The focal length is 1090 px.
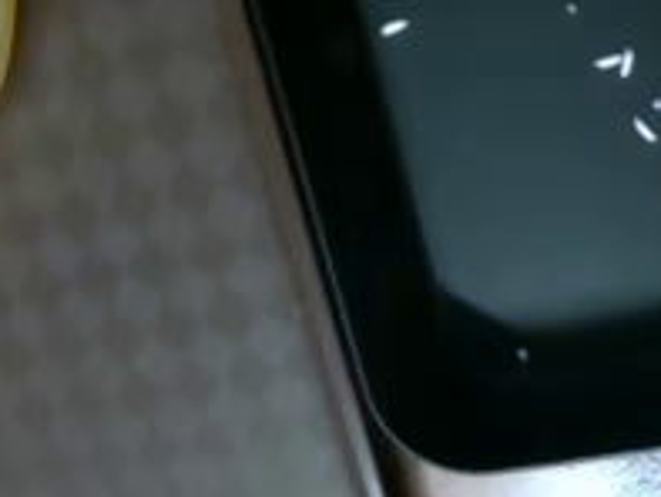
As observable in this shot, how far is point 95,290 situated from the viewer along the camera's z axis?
12.82 inches

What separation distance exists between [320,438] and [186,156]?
84mm

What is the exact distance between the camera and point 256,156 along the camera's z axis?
11.77 inches

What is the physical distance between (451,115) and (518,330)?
0.06 metres

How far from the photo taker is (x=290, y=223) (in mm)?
300

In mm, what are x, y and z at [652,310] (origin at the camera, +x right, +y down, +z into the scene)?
(82, 15, 271)

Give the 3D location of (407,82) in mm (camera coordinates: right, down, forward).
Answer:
(20, -41, 280)

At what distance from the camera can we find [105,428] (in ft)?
1.10

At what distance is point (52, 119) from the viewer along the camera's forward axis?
1.039 feet

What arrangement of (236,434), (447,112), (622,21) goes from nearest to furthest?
(622,21), (447,112), (236,434)

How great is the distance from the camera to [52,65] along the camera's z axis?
313mm

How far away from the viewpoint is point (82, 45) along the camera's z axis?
30.8 centimetres

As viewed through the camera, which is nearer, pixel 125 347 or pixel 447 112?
pixel 447 112

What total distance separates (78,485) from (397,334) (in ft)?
0.40

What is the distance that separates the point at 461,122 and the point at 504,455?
84mm

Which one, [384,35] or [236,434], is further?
[236,434]

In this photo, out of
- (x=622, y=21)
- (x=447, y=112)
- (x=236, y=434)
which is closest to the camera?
(x=622, y=21)

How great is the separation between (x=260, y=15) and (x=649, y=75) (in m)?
0.09

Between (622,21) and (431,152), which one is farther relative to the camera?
(431,152)

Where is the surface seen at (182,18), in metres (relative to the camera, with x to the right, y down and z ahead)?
(-0.034, -0.057, 0.297)

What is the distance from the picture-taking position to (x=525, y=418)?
27.7 cm

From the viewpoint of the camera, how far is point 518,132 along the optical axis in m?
0.27

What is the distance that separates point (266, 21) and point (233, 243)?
0.209ft
